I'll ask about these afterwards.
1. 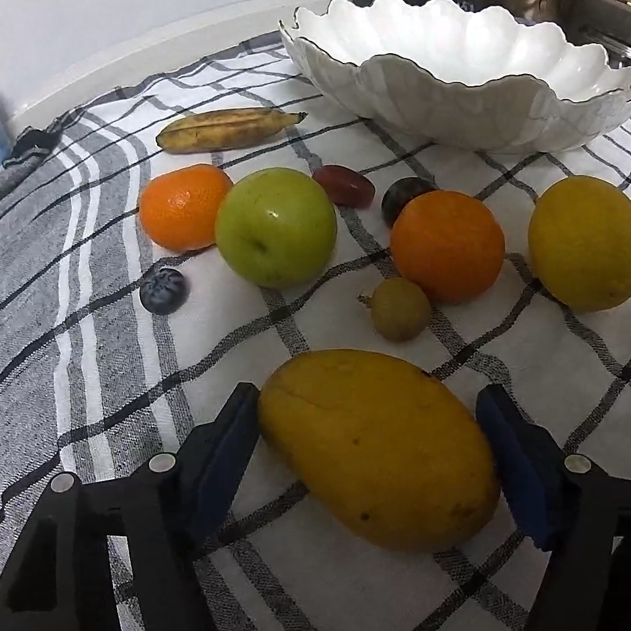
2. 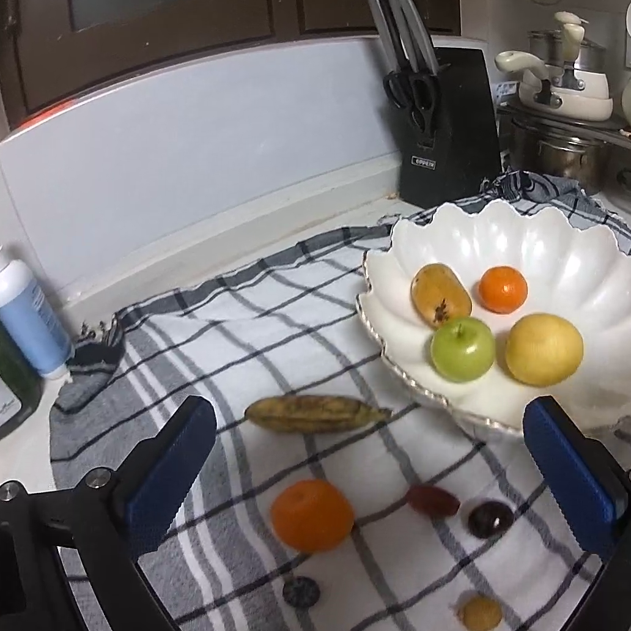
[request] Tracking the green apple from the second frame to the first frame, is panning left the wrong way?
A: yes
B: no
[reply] B
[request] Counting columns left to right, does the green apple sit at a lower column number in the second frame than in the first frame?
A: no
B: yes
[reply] A
